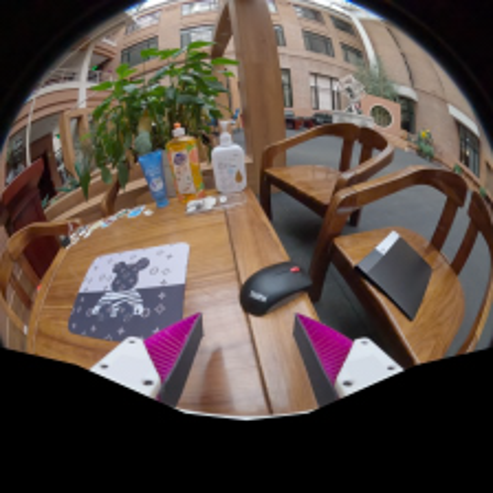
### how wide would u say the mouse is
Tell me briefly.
52 millimetres

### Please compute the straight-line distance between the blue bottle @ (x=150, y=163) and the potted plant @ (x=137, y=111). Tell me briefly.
I'd say 469 millimetres.

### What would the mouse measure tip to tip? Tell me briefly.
I'd say 87 millimetres.

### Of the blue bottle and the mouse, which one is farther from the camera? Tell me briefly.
It would be the blue bottle.

